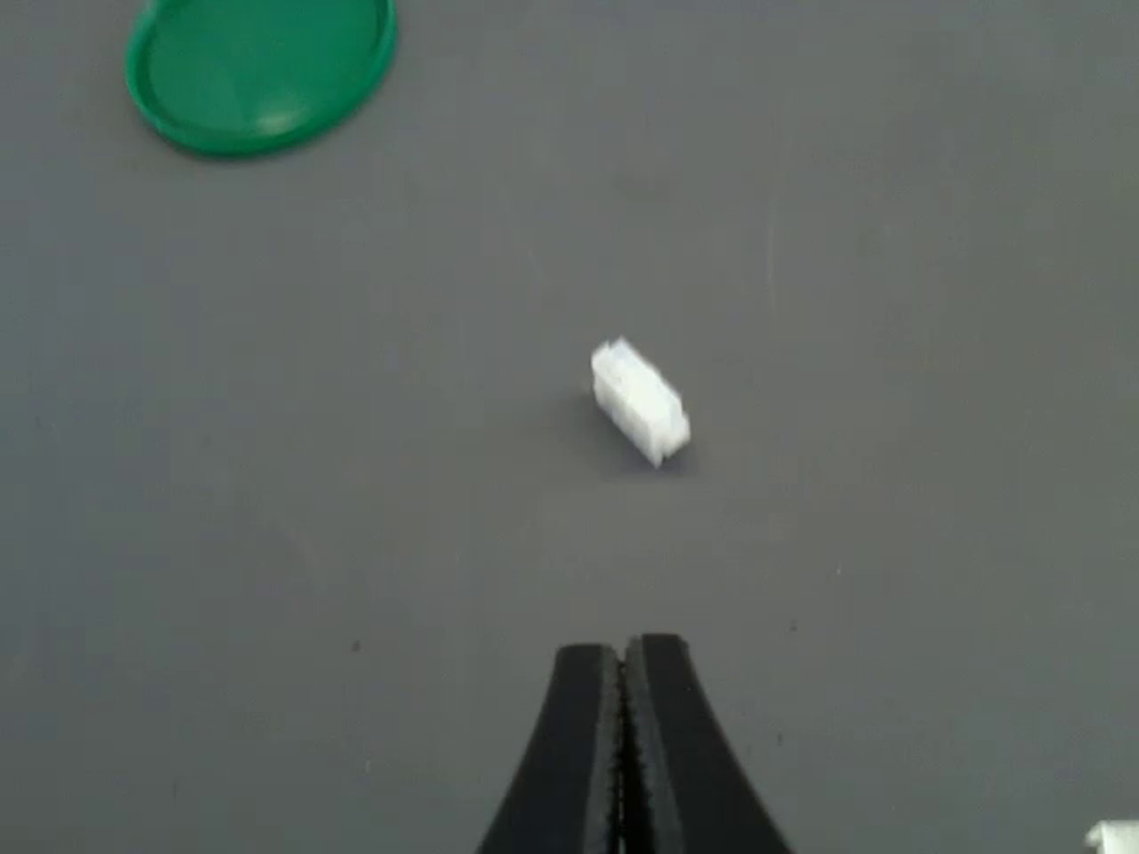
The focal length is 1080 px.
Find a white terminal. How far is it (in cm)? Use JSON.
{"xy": [638, 402], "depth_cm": 26.1}
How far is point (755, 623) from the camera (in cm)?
25.5
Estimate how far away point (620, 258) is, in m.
0.300
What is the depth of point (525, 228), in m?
0.309
